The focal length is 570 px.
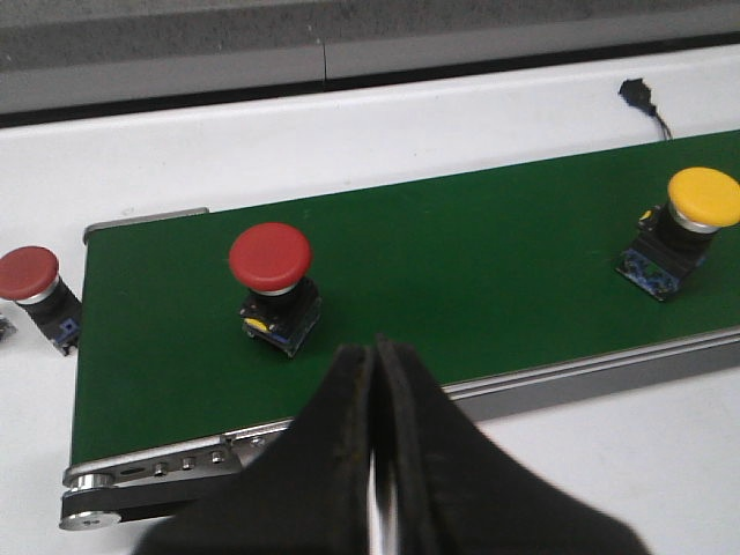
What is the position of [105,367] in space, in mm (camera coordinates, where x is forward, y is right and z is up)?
(312, -145, -63)

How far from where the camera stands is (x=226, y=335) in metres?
0.323

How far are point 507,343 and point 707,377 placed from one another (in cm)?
16.7

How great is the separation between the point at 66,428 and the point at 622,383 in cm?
35.4

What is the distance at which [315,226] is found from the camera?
368 mm

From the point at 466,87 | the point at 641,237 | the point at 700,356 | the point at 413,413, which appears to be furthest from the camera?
the point at 466,87

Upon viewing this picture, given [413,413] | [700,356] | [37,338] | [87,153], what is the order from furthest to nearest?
1. [87,153]
2. [37,338]
3. [700,356]
4. [413,413]

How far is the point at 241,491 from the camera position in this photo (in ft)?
0.215

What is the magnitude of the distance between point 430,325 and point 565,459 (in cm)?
12.5

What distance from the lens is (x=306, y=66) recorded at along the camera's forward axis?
1.719 ft

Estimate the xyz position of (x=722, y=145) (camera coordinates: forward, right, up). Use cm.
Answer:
(41.2, 25.3, 7.7)

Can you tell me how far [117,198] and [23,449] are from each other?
7.93 inches

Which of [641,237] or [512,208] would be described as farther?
[512,208]

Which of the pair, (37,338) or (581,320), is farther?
(37,338)

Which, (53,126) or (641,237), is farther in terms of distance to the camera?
(53,126)

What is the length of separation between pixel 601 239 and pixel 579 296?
4.8cm

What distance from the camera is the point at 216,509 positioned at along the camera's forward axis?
62 mm

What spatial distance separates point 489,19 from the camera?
510 mm

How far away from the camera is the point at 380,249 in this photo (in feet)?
1.179

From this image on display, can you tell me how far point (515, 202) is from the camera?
1.250 feet

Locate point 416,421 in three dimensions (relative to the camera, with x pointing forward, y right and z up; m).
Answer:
(0.083, 0.007, -0.025)

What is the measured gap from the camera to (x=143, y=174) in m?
0.483

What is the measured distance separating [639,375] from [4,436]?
0.400m
